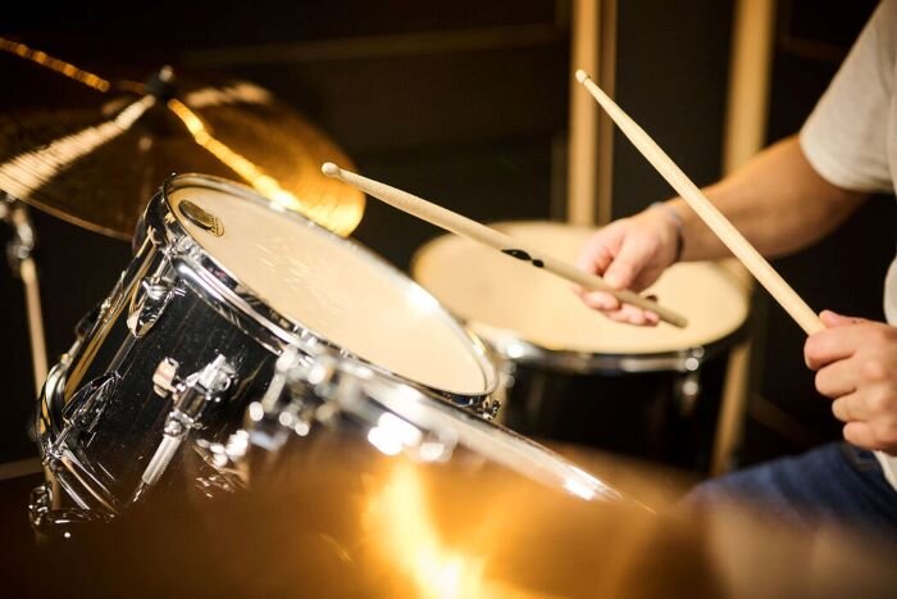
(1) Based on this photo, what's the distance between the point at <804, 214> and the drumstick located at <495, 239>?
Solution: about 1.3 feet
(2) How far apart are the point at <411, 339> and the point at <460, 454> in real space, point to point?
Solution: about 0.9 feet
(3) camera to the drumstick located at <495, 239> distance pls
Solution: about 4.1 feet
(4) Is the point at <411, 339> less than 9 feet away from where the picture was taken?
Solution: yes
